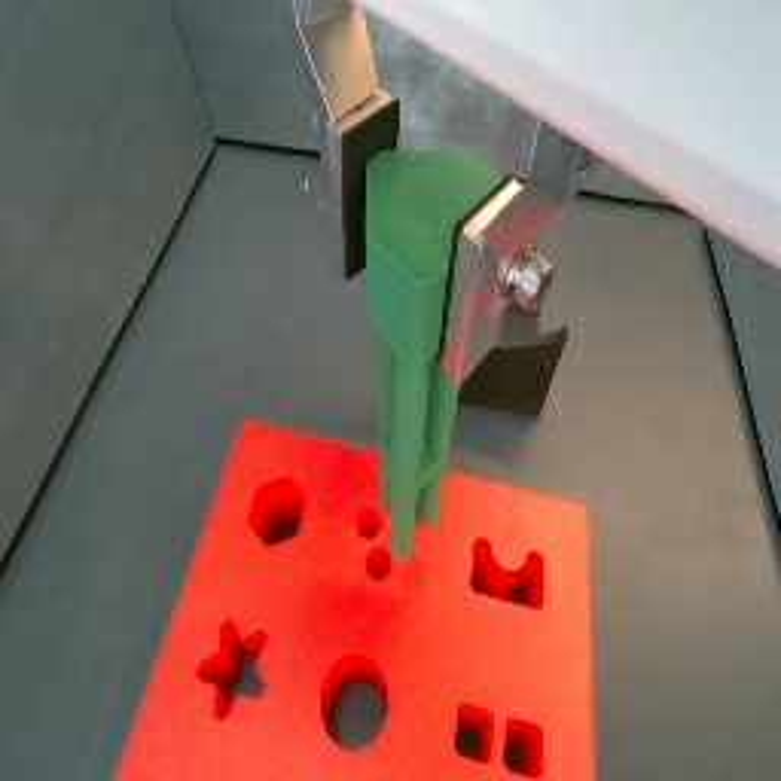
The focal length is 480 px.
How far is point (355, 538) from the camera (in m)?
0.287
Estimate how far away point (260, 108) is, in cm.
53.9
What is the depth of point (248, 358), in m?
0.414
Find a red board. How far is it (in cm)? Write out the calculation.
Position in the image: (477, 648)
Opposite edges: (178, 602), (587, 602)
Size in the image = 587 − 178 = 409 px
Actual size ≈ 23.2 cm
Depth = focal length × actual size ÷ size in the image = 480 × 23.2 ÷ 409 = 27.2 cm
